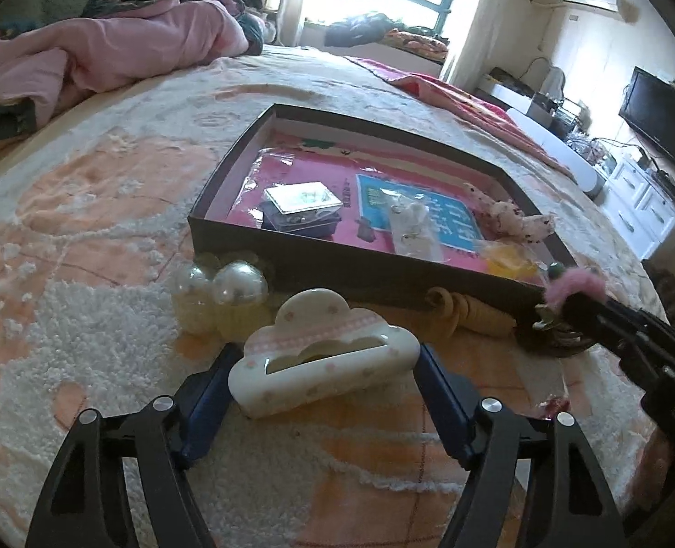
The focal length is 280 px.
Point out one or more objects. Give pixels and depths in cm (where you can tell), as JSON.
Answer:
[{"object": "pompom", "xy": [577, 288]}, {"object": "white cloud-shaped hair clip", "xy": [322, 366], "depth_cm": 9.6}, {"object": "yellow spiral tie", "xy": [464, 311]}]

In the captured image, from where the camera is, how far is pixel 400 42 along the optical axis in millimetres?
1972

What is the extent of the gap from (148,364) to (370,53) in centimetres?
288.9

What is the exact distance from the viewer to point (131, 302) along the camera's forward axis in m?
0.117

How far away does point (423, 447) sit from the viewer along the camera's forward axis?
10.5cm

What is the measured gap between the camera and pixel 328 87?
1.731 ft

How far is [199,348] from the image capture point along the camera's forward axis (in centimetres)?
11.3

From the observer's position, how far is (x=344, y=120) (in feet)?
0.940

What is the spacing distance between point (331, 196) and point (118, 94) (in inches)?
22.18

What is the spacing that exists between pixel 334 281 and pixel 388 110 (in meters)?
0.485

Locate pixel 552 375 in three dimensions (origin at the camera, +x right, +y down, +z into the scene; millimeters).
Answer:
(152, 70, 146)

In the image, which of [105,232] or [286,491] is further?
[105,232]

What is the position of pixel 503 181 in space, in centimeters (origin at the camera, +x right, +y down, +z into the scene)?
(21.9, -12.1, 31.1)

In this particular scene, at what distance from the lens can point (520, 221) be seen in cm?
21.3

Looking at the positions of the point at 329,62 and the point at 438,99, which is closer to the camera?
the point at 438,99

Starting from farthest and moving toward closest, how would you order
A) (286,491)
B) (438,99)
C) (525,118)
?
1. (525,118)
2. (438,99)
3. (286,491)

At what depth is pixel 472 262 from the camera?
20.9 centimetres

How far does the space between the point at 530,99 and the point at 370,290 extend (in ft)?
9.588
